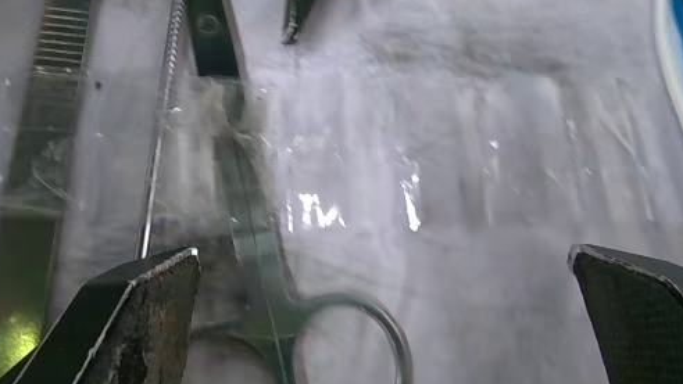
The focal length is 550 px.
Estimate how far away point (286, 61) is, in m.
0.122
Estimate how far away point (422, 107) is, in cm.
12.5
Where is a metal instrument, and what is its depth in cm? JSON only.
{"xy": [32, 201], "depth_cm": 10.4}
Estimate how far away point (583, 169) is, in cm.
12.9
